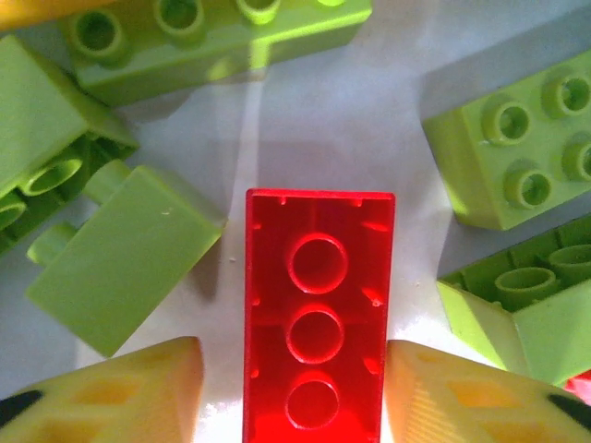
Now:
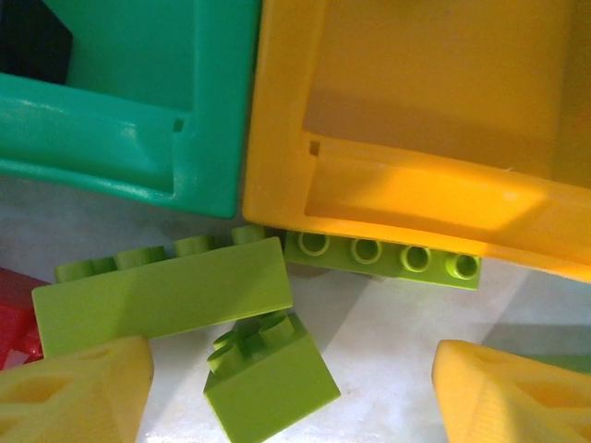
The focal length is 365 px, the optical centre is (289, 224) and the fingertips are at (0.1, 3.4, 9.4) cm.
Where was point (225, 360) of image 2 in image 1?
[42, 246]
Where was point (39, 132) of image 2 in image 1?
out of view
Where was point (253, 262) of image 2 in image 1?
out of view
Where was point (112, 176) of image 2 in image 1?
out of view
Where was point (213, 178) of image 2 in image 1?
out of view
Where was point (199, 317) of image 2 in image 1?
out of view
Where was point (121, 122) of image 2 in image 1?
out of view
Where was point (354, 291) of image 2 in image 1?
[231, 108]
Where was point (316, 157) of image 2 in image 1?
out of view
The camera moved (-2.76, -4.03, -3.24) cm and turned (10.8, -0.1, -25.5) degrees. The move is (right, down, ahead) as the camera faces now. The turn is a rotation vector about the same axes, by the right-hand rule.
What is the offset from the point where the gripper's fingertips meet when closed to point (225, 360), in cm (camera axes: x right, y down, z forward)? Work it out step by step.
Match in image 1: (42, 246)
Lens distortion: small
Without the rotation = (42, 246) rotated by (-10.8, 0.1, 25.5) degrees = (42, 204)
Shift in x = 42 - 225 = -183 px
Pixels from centre = 42 - 289 = -247 px
Depth = (focal length * move right - pixels from centre * move ahead) / shift = (365 * (-2.76) - (-247) * (-3.24)) / (-183) = (-1007.4 - 800.28) / (-183) = -1807.68 / (-183) = 9.9 cm
Right of the camera = (x - centre x) * depth / focal length = (225 - 289) * 9.9 / 365 = -1.7 cm
Down from the camera = (y - centre y) * depth / focal length = (360 - 224) * 9.9 / 365 = 3.7 cm
Offset = (right, down, depth) - fingertips = (-1.7, 3.7, 9.9) - (0.1, 3.4, 9.4) = (-1.8, 0.3, 0.5) cm
Between the fingers? yes
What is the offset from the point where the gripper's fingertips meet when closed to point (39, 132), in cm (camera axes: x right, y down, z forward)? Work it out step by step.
Match in image 1: out of view, so can't triangulate
Depth ≈ 8.5 cm
Right of the camera = (x - centre x) * depth / focal length = (39 - 289) * 8.5 / 365 = -5.8 cm
Down from the camera = (y - centre y) * depth / focal length = (132 - 224) * 8.5 / 365 = -2.1 cm
Offset = (right, down, depth) - fingertips = (-5.8, -2.1, 8.5) - (0.1, 3.4, 9.4) = (-5.9, -5.5, -0.9) cm
Between the fingers? no
